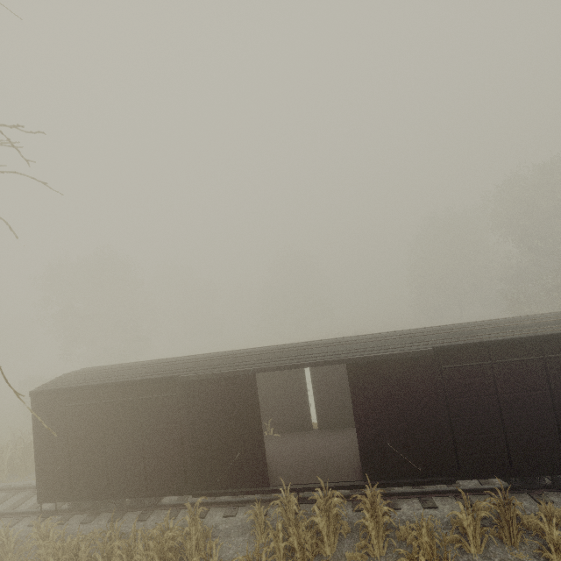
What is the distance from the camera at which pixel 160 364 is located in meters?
10.2

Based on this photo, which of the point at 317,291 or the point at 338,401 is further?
the point at 317,291

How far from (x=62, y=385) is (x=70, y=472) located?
2.81m

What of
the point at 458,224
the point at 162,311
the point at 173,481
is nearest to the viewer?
the point at 173,481

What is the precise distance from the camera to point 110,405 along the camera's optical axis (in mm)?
9203

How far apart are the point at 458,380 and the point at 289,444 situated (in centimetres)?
640

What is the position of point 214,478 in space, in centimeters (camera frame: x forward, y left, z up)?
(859, 203, -605)

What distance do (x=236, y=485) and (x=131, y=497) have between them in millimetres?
3488

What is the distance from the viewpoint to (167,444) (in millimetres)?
8867

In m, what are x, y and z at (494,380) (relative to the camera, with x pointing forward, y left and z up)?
(7.72, -5.90, -2.76)

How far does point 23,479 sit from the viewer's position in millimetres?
13586

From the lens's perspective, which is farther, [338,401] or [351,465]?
[338,401]

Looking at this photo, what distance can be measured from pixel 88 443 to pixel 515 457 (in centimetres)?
1281

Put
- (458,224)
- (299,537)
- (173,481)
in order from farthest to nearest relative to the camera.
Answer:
(458,224)
(173,481)
(299,537)

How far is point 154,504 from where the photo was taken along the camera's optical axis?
9695mm

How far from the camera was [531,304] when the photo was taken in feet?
97.2

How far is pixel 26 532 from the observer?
9.69m
